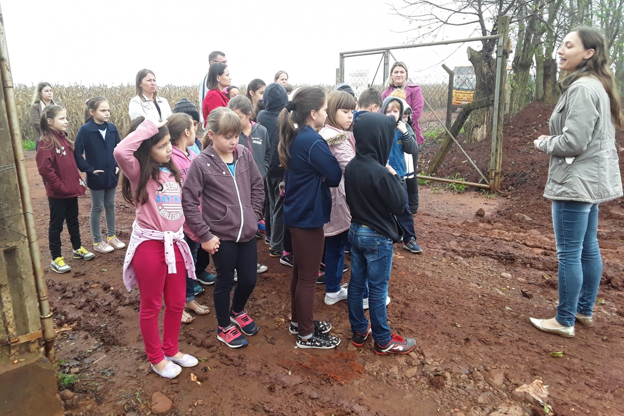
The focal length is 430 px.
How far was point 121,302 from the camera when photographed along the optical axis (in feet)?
13.5

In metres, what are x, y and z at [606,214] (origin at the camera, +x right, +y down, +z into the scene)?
(4.47, 0.10, 6.59)

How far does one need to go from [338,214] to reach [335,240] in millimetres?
250

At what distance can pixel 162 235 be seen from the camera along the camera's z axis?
2.83 metres

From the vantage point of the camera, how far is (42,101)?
18.5ft

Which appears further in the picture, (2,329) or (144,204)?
(144,204)

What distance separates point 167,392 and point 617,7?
17.0 metres

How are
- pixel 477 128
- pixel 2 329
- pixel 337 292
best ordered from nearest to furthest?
pixel 2 329 → pixel 337 292 → pixel 477 128

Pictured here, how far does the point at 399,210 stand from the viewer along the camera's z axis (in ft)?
9.62

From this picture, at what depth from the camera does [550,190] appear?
10.9 ft

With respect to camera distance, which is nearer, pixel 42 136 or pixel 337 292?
pixel 337 292

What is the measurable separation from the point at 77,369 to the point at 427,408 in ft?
7.94

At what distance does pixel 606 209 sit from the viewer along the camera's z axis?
22.2 feet

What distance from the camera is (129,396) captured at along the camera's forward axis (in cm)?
277

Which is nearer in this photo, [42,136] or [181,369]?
[181,369]

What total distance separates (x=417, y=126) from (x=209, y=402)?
14.6 feet

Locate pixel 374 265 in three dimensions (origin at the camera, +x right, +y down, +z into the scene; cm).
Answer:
(44, 40, 304)

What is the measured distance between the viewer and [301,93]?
3102 millimetres

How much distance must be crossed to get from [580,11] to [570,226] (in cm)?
1133

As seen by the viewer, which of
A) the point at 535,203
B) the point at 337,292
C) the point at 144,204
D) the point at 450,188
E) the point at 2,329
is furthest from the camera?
the point at 450,188

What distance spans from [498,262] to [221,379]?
11.2ft

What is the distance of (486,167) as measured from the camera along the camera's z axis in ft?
28.5

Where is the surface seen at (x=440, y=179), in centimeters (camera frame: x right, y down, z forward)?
(247, -54, 838)
